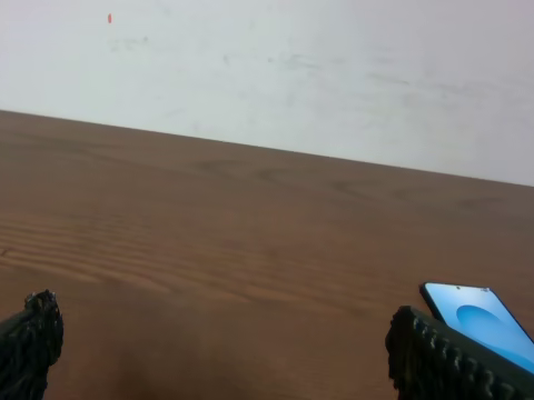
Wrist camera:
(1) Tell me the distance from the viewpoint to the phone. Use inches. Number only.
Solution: 13.3
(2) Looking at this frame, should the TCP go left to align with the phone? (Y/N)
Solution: N
